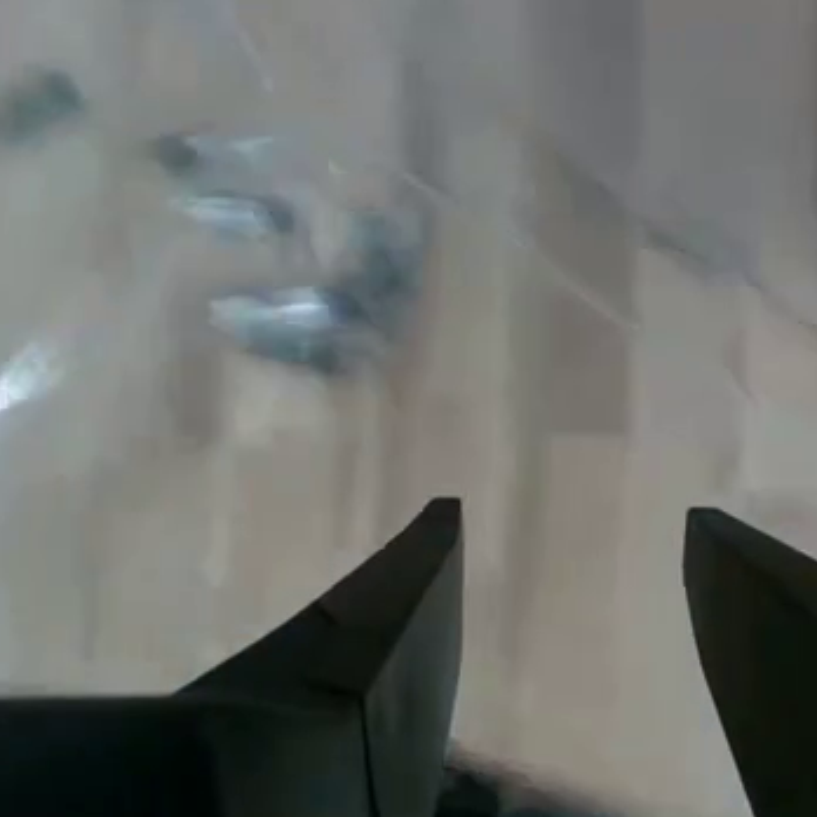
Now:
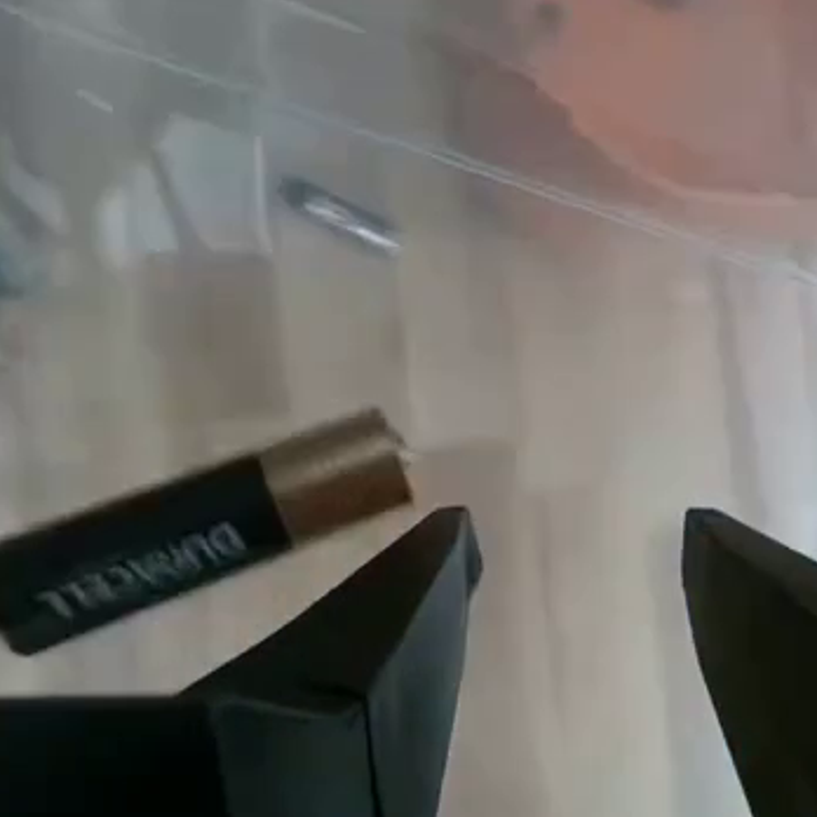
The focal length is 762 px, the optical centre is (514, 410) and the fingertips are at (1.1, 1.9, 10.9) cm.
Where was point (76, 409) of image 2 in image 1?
[440, 409]
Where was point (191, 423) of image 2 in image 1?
[537, 438]
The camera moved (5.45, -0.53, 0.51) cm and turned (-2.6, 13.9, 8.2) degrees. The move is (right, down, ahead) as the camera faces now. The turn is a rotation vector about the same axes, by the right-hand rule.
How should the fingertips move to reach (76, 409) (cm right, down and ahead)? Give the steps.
Match in image 1: (440, 409)
Lens distortion: small
With the camera's turn undone = (440, 409) rotated by (2.6, -13.9, -8.2) degrees = (244, 398)
Shift in x = 244 - 76 = 168 px
Pixels from centre = 244 - 514 = -270 px
Depth = (focal length * move right - pixels from centre * move ahead) / shift = (762 * 5.45 - (-270) * 0.51) / 168 = (4152.9 - (-137.7)) / 168 = 4290.6 / 168 = 25.5 cm
Right of the camera = (x - centre x) * depth / focal length = (76 - 514) * 25.5 / 762 = -14.7 cm
Down from the camera = (y - centre y) * depth / focal length = (409 - 410) * 25.5 / 762 = 0.0 cm
From the fingertips = (right, down, depth) - fingertips = (-14.7, 0.0, 25.5) - (1.1, 1.9, 10.9) = (-15.8, -1.9, 14.6) cm
Would the fingertips close on that exact spot? no
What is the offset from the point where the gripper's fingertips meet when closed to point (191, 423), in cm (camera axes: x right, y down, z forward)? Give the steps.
Match in image 1: (537, 438)
Lens distortion: small
With the camera's turn undone = (537, 438) rotated by (2.6, -13.9, -8.2) degrees = (352, 413)
Shift in x = 352 - 191 = 161 px
Pixels from centre = 352 - 514 = -162 px
Depth = (focal length * move right - pixels from centre * move ahead) / shift = (762 * 5.45 - (-162) * 0.51) / 161 = (4152.9 - (-82.62)) / 161 = 4235.52 / 161 = 26.3 cm
Right of the camera = (x - centre x) * depth / focal length = (191 - 514) * 26.3 / 762 = -11.1 cm
Down from the camera = (y - centre y) * depth / focal length = (423 - 410) * 26.3 / 762 = 0.4 cm
From the fingertips = (right, down, depth) - fingertips = (-11.1, 0.4, 26.3) - (1.1, 1.9, 10.9) = (-12.2, -1.5, 15.4) cm
Would the fingertips close on that exact spot? no
